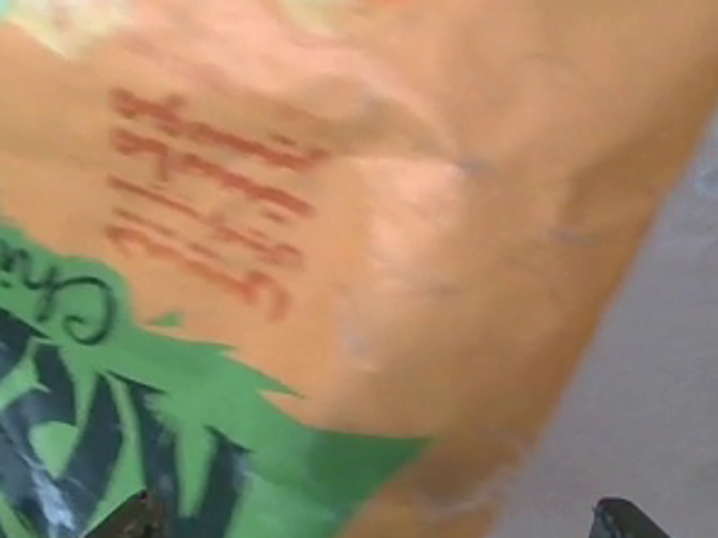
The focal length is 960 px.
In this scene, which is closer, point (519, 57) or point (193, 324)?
point (519, 57)

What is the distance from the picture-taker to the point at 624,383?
24.1 centimetres

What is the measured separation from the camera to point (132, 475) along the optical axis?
13.4 centimetres

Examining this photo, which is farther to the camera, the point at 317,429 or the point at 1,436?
the point at 1,436

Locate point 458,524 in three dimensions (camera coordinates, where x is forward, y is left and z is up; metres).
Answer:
(0.117, -0.012, -0.031)

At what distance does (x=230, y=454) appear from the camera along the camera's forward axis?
0.122m

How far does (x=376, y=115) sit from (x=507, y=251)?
0.78 inches

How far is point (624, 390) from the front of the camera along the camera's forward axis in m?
0.240

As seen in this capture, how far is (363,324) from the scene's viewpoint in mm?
105

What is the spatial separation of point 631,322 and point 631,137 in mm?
157

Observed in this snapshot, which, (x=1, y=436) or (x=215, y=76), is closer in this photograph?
(x=215, y=76)

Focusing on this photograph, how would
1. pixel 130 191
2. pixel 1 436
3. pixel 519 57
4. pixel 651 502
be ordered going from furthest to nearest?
pixel 651 502 > pixel 1 436 > pixel 130 191 > pixel 519 57

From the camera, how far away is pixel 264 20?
0.102 m

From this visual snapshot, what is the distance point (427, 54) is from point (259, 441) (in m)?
0.052

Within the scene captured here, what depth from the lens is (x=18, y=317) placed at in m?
0.143

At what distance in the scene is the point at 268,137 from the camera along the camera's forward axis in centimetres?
10.6

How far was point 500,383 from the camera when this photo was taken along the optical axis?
0.354ft

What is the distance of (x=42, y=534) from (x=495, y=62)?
0.099 meters

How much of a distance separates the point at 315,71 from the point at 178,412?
0.052m

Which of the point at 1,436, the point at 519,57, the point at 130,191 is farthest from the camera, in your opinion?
the point at 1,436

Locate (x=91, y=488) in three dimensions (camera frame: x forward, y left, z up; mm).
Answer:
(139, 38, -31)

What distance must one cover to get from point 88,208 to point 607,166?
0.066 meters

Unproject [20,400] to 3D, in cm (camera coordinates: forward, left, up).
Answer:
(14.6, 5.1, -2.0)
